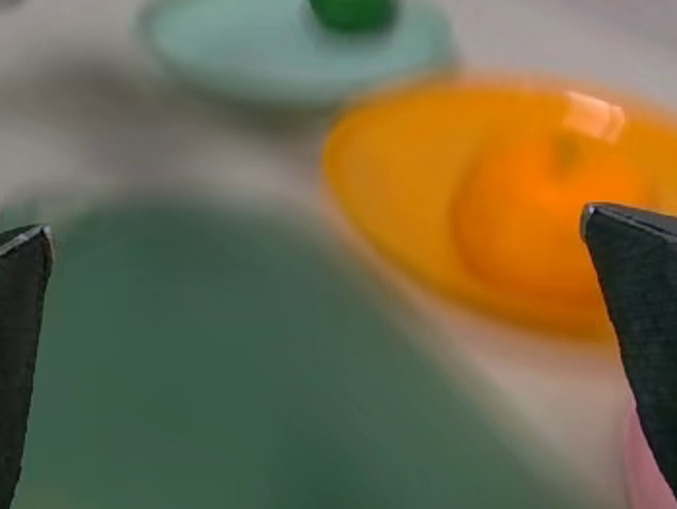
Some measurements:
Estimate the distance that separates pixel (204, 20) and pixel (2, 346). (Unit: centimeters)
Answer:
43.9cm.
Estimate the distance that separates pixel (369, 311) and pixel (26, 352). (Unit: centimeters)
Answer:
21.0cm.
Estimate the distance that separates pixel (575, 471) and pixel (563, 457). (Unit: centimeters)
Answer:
0.5cm.
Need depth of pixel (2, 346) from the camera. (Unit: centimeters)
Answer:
7.9cm.
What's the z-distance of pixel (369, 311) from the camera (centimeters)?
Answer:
29.1cm.
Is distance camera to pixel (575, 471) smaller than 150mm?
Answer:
No.
